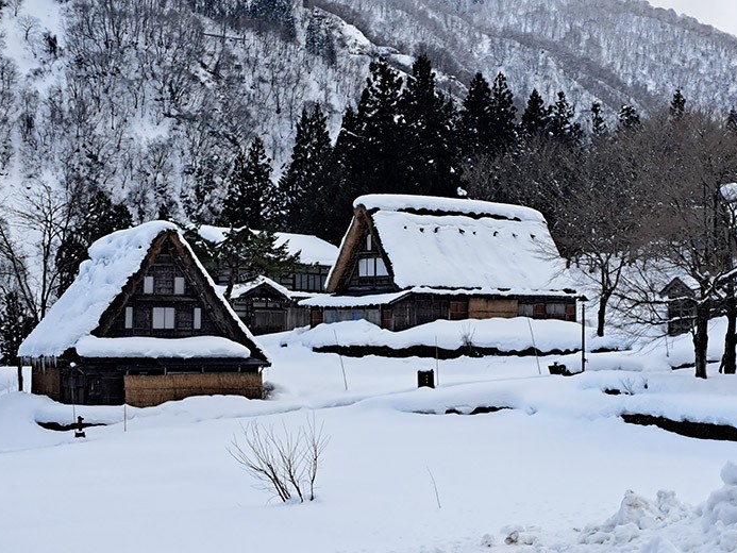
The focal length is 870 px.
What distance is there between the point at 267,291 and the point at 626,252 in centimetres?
2025

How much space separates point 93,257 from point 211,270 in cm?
1875

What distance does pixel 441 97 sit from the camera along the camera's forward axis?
60637 mm

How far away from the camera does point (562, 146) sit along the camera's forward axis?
195 feet

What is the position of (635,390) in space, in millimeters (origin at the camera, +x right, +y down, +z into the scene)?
(6542, 2802, 21246)

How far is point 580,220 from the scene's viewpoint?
49097mm

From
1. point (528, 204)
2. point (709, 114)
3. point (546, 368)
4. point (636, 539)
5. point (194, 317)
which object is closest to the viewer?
point (636, 539)

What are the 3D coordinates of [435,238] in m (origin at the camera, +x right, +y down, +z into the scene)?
(3.02, -1.70, 39.16)

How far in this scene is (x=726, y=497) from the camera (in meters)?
8.07

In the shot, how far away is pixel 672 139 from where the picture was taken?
157 ft

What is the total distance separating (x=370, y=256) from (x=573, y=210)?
16.7m

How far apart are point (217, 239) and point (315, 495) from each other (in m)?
37.4

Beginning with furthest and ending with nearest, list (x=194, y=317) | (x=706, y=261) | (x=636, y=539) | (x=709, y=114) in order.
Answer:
(x=709, y=114) > (x=194, y=317) > (x=706, y=261) > (x=636, y=539)

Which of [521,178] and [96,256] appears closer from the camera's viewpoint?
[96,256]

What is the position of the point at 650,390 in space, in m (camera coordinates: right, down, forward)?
(6.83, 2.77, 20.99)

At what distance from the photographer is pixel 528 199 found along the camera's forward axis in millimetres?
56520

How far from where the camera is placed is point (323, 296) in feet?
135

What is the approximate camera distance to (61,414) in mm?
23556

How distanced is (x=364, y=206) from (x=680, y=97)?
33.4 metres

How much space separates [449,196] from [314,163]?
15.0m

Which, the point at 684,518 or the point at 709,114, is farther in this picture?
the point at 709,114

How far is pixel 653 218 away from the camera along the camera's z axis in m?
31.0

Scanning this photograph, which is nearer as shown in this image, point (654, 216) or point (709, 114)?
point (654, 216)
